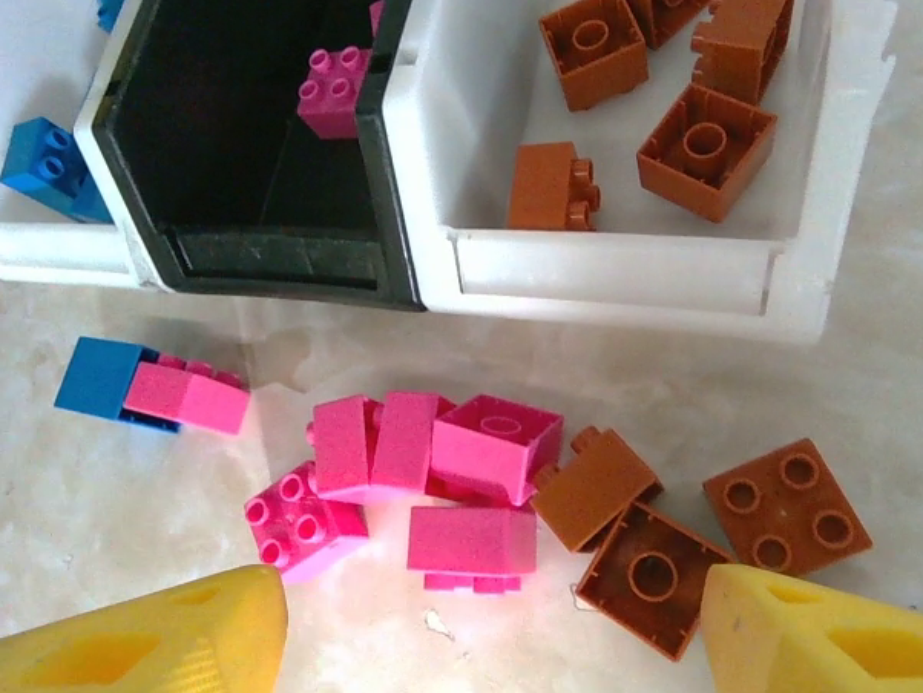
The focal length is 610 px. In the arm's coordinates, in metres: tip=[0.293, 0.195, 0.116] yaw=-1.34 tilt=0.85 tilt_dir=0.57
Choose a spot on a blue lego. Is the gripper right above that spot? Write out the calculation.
Blue lego: pixel (100, 370)
Where the gripper would land: (598, 587)
Error right in the image ~ -0.196 m
Error up in the image ~ 0.082 m
Image right, in the arm's axes = (cos(yaw), sin(yaw)) = (cos(-1.34), sin(-1.34)) = (0.229, -0.973)
Image up, in the arm's axes = (-sin(yaw), cos(yaw)) = (0.973, 0.229)
Move = error right * image right + error up * image up = -0.196 * (0.229, -0.973) + 0.082 * (0.973, 0.229) = (0.035, 0.209) m
Goal = tip + move = (0.293, 0.195) + (0.035, 0.209) = (0.328, 0.404) m
Length of the move = sqrt(0.035**2 + 0.209**2) = 0.212 m
Lined up (within 0.02 m)? 0.212 >= 0.02, so no
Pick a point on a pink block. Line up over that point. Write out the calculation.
Pink block: pixel (304, 534)
Where the gripper would land: (598, 587)
Error right in the image ~ -0.098 m
Error up in the image ~ 0.016 m
Image right, in the arm's axes = (cos(yaw), sin(yaw)) = (cos(-1.34), sin(-1.34)) = (0.229, -0.973)
Image up, in the arm's axes = (-sin(yaw), cos(yaw)) = (0.973, 0.229)
Move = error right * image right + error up * image up = -0.098 * (0.229, -0.973) + 0.016 * (0.973, 0.229) = (-0.007, 0.099) m
Goal = tip + move = (0.293, 0.195) + (-0.007, 0.099) = (0.286, 0.294) m
Length of the move = sqrt((-0.007)**2 + 0.099**2) = 0.099 m
Lined up to begin with (within 0.02 m)? 0.099 >= 0.02, so no
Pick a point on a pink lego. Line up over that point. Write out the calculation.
Pink lego: pixel (331, 86)
Where the gripper would land: (598, 587)
Error right in the image ~ -0.098 m
Error up in the image ~ 0.199 m
Image right, in the arm's axes = (cos(yaw), sin(yaw)) = (cos(-1.34), sin(-1.34)) = (0.229, -0.973)
Image up, in the arm's axes = (-sin(yaw), cos(yaw)) = (0.973, 0.229)
Move = error right * image right + error up * image up = -0.098 * (0.229, -0.973) + 0.199 * (0.973, 0.229) = (0.171, 0.141) m
Goal = tip + move = (0.293, 0.195) + (0.171, 0.141) = (0.464, 0.336) m
Length of the move = sqrt(0.171**2 + 0.141**2) = 0.222 m
Lined up to begin with (within 0.02 m)? 0.222 >= 0.02, so no
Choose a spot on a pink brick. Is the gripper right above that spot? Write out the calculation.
Pink brick: pixel (342, 431)
Where the gripper would land: (598, 587)
Error right in the image ~ -0.079 m
Error up in the image ~ 0.048 m
Image right, in the arm's axes = (cos(yaw), sin(yaw)) = (cos(-1.34), sin(-1.34)) = (0.229, -0.973)
Image up, in the arm's axes = (-sin(yaw), cos(yaw)) = (0.973, 0.229)
Move = error right * image right + error up * image up = -0.079 * (0.229, -0.973) + 0.048 * (0.973, 0.229) = (0.029, 0.088) m
Goal = tip + move = (0.293, 0.195) + (0.029, 0.088) = (0.322, 0.283) m
Length of the move = sqrt(0.029**2 + 0.088**2) = 0.093 m
Lined up (within 0.02 m)? 0.093 >= 0.02, so no
